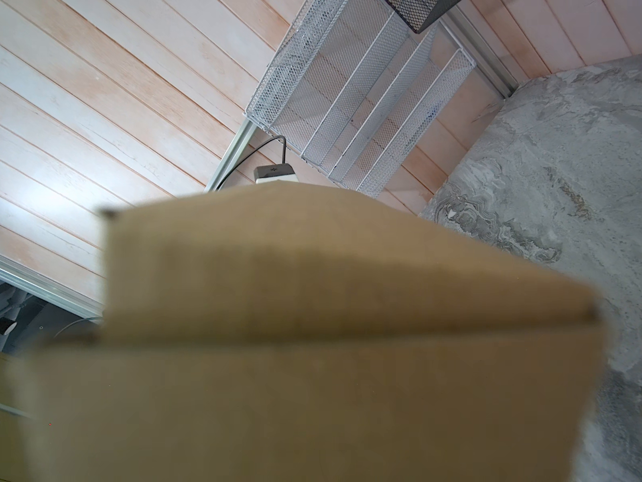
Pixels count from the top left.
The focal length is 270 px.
Input: From where the camera stands, is point x=229, y=18 or point x=594, y=223 closer?
Output: Point x=594, y=223
Input: From where the camera stands, is point x=502, y=204 or point x=159, y=62 closer?
Output: Point x=502, y=204
Input: From where the camera stands, is point x=494, y=101 or point x=590, y=129 closer?
Output: Point x=590, y=129
Input: distance from camera to point x=519, y=80?
Output: 57.4 cm
Input: How long would a straight line from point x=594, y=223 to point x=494, y=101 be?
Output: 41.1 cm
Input: Measure how far point x=229, y=18 and point x=502, y=204 are from each other.
Output: 62.1 cm
Input: How far apart are point x=590, y=129 and point x=519, y=80 in real space, point to point?
Output: 27.3 cm
